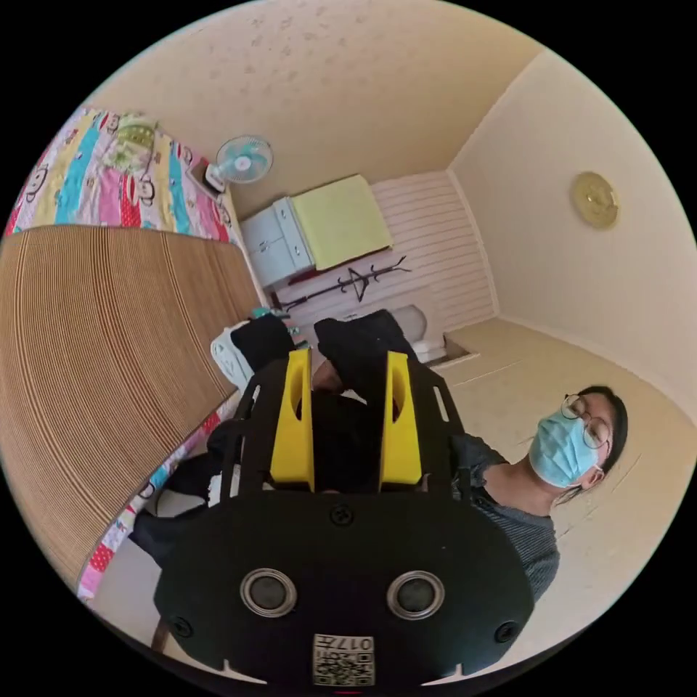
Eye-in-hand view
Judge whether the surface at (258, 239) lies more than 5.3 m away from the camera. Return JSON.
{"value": false}
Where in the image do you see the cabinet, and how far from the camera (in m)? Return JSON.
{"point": [276, 243], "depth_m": 2.34}
